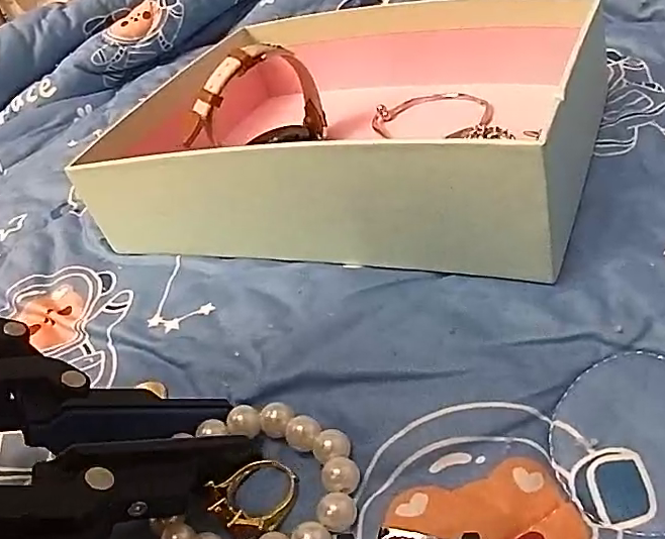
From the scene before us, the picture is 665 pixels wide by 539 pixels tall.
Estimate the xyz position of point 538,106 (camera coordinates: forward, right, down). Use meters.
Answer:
(0.271, 0.092, -0.079)

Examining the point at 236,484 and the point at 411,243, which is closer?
the point at 236,484

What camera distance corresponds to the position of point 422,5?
11.34 inches

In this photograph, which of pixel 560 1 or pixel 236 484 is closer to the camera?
pixel 236 484

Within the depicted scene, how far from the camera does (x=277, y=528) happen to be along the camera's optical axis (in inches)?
5.61

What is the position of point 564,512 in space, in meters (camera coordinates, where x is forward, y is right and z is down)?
(0.127, 0.053, 0.055)

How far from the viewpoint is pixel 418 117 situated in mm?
289

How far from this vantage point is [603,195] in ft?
0.677

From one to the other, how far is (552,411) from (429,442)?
0.108ft

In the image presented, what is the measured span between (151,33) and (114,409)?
0.398 m

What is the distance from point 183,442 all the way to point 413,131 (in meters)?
0.185

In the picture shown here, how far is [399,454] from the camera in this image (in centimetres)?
15.0

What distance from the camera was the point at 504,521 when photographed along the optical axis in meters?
0.130

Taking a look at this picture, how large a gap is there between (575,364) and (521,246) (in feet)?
0.128

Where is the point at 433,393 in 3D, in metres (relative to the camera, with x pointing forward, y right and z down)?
(0.161, 0.027, 0.033)

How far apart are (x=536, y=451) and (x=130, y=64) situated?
0.455 meters

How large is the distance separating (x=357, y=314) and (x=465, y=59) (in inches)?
6.80

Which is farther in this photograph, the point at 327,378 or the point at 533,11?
the point at 533,11

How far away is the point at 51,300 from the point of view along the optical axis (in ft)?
0.826

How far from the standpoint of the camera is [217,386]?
0.606 ft

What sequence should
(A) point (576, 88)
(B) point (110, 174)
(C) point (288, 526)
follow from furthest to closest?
(B) point (110, 174)
(A) point (576, 88)
(C) point (288, 526)

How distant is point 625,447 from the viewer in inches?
5.30

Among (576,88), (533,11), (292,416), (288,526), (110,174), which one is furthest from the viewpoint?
(533,11)
